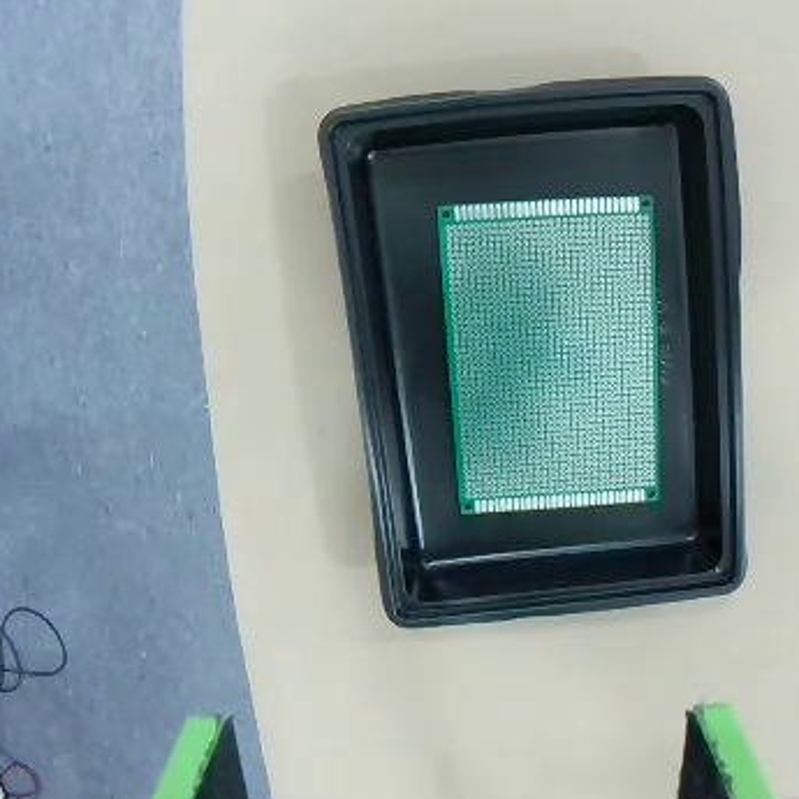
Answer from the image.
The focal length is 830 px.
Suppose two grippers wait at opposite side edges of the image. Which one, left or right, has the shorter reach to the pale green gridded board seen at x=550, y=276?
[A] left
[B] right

B

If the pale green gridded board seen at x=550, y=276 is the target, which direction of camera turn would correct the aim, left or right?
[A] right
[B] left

A

